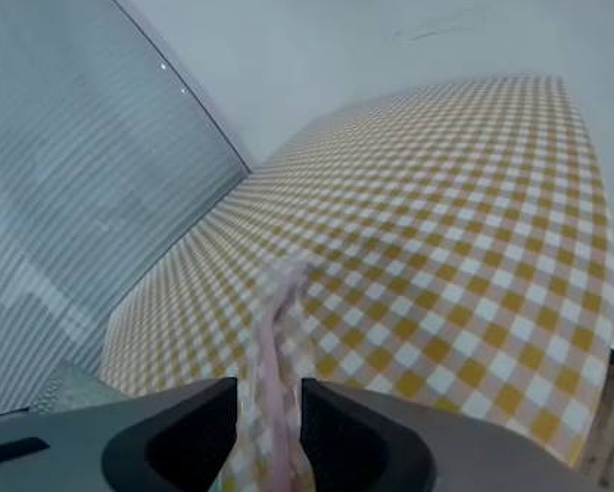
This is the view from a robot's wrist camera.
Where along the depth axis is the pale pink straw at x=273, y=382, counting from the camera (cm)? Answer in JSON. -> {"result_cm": 11.4}
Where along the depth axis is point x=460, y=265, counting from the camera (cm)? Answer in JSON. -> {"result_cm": 11.8}
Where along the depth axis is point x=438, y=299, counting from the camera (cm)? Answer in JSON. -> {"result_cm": 11.1}
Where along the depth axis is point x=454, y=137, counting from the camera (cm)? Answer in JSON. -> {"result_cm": 21.8}
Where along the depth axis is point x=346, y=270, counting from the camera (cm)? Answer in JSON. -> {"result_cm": 15.7}
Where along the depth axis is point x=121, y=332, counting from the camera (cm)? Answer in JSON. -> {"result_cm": 27.5}
